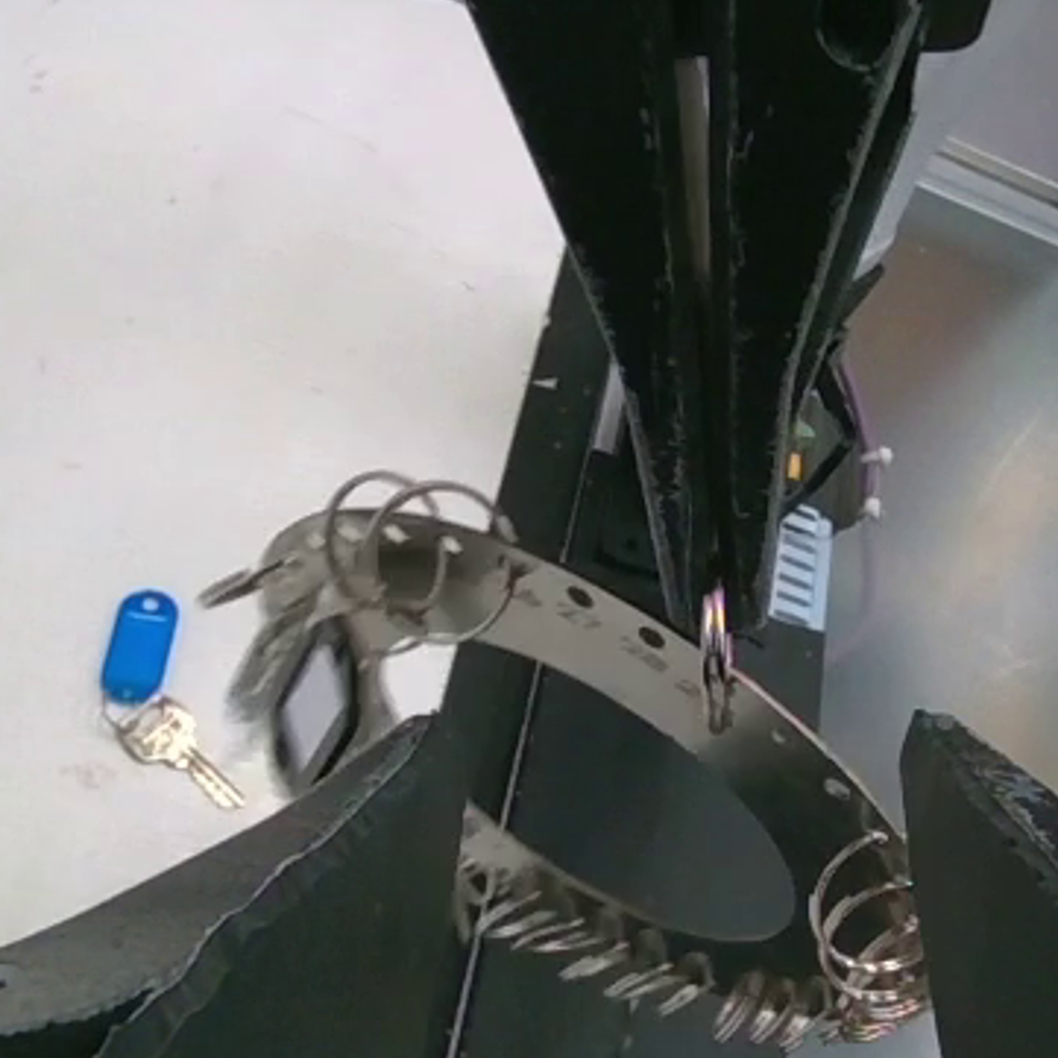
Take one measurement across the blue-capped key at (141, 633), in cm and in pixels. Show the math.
Physical size ≈ 4.5 cm
Edge pixels: (127, 700), (152, 589)
Apparent size = √((152 - 127)² + (700 - 589)²) = 114 px
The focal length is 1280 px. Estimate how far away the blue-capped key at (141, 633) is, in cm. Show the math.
Distance = focal length · physical size / apparent size = 1280 · 4.5 / 114 = 50.5 cm
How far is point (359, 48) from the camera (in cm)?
68.3
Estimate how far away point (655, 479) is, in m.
0.15
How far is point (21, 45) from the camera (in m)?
0.60
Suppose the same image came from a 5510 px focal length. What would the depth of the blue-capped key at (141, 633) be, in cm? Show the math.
Distance = focal length · physical size / apparent size = 5510 · 4.5 / 114 = 217.5 cm
